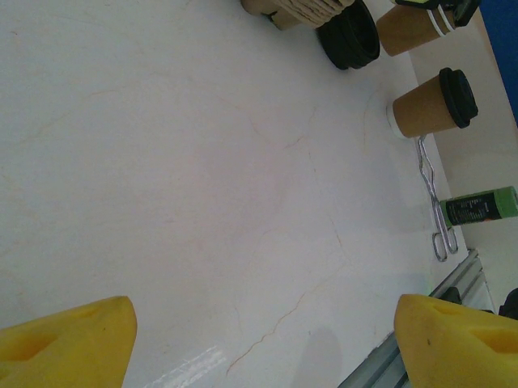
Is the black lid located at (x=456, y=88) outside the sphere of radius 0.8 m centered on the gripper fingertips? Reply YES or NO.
NO
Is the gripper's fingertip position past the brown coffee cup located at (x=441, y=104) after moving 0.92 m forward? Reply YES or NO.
YES
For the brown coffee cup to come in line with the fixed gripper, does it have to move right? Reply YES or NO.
NO
